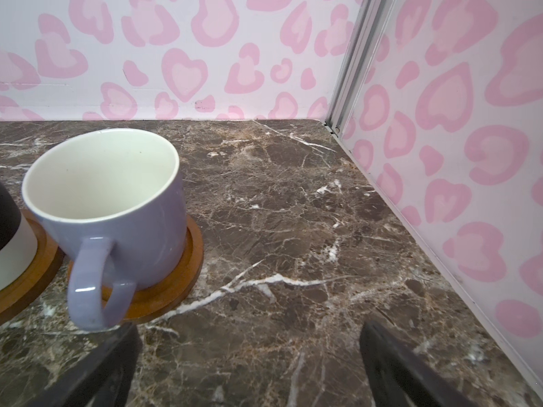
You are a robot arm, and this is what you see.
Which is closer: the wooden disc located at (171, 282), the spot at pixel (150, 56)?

The wooden disc located at (171, 282), it seems.

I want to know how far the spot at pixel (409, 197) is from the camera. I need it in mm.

About 368 millimetres.

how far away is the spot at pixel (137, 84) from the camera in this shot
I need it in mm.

Its depth is about 357 millimetres.

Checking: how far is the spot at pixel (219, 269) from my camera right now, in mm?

Roughly 206 millimetres.

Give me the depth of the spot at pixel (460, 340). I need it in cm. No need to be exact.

Close to 20 centimetres.

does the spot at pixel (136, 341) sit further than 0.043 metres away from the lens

yes

